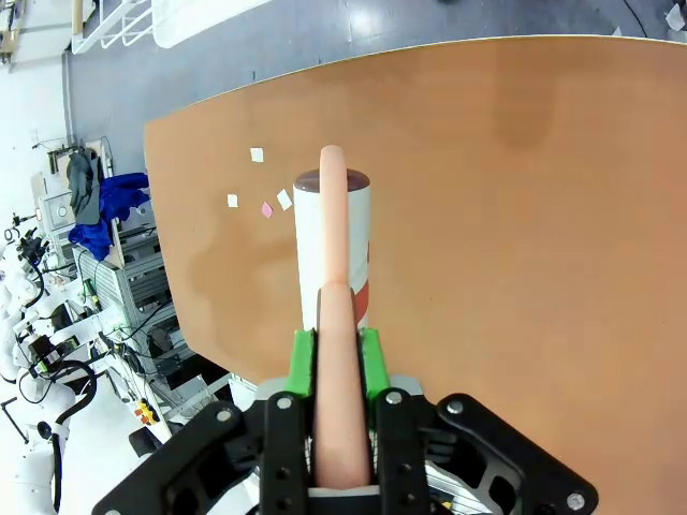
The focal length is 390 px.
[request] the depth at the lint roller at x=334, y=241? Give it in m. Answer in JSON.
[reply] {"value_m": 0.163}
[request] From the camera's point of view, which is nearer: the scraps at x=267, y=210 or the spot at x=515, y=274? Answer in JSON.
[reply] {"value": "spot at x=515, y=274"}
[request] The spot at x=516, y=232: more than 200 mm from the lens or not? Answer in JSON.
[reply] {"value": true}
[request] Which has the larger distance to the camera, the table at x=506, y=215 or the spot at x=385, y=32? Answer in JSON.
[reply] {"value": "spot at x=385, y=32"}
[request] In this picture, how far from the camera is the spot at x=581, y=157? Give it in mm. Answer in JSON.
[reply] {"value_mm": 316}
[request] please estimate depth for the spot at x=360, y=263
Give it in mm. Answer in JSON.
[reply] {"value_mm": 184}
